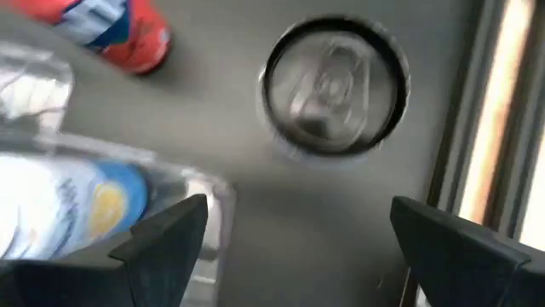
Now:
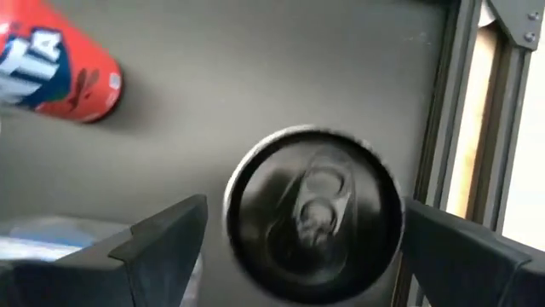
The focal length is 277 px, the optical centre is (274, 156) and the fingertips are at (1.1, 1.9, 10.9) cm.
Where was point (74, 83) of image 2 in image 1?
[133, 30]
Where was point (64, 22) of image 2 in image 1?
out of view
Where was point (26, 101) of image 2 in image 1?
[98, 42]
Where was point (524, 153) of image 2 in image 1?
out of view
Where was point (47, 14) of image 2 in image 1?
out of view
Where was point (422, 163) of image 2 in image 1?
[450, 115]
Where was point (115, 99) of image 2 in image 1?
[163, 54]
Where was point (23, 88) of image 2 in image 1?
[97, 26]
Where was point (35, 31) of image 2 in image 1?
out of view
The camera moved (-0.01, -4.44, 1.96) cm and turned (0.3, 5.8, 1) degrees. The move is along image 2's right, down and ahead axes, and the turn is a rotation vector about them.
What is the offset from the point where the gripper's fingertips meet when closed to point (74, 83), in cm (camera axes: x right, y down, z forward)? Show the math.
Same point in image 1: (133, 30)
Lens distortion: small
Without the rotation = (133, 30) rotated by (-0.3, -5.8, -1) degrees = (94, 27)
Parallax in y = 27 − 83 = -56 px
Pixels from centre = 27 − 156 = -129 px
Depth = (focal length × move down − pixels from centre × move ahead) ÷ parallax = (277 × (-4.44) − (-129) × 1.96) ÷ (-56) = (-1229.88 − (-252.84)) ÷ (-56) = -977.04 ÷ (-56) = 17.4 cm
Right of the camera = (x − centre x) × depth ÷ focal length = (74 − 274) × 17.4 ÷ 277 = -12.6 cm
Down from the camera = (y − centre y) × depth ÷ focal length = (83 − 156) × 17.4 ÷ 277 = -4.6 cm
From the fingertips = (right, down, depth) − fingertips = (-12.6, -4.6, 17.4) − (1.1, 1.9, 10.9) = (-13.7, -6.5, 6.5) cm
Is that point where the fingertips would close? no
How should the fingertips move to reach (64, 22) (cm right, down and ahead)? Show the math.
Same point in image 1: out of view, so can't triangulate
Estimated depth ≈ 16.1 cm
Right of the camera ≈ -12.4 cm
Down from the camera ≈ -7.9 cm
From the fingertips = (right, down, depth) − fingertips = (-12.4, -7.9, 16.1) − (1.1, 1.9, 10.9) = (-13.5, -9.8, 5.2) cm
Is that point where the fingertips would close? no
